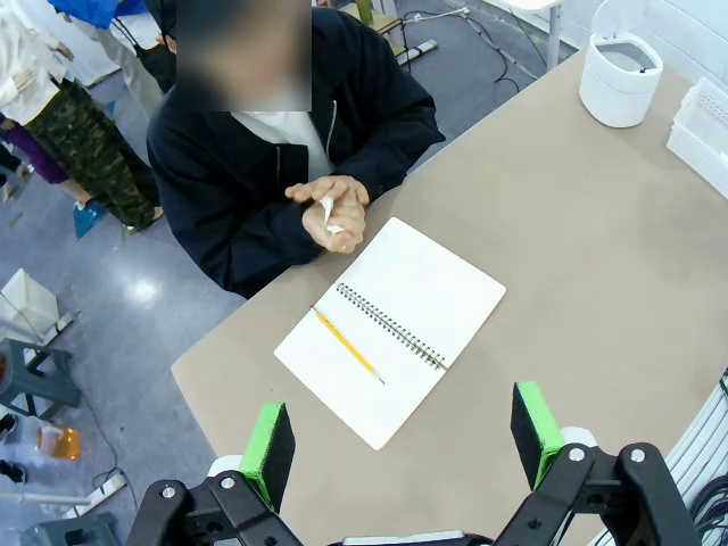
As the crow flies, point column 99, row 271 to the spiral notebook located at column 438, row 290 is 2.01 m.
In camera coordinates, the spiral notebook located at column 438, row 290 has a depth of 0.58 m.
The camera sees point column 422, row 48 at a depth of 2.05 m.
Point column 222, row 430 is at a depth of 0.56 m.
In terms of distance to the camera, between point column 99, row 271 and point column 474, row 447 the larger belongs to point column 99, row 271.
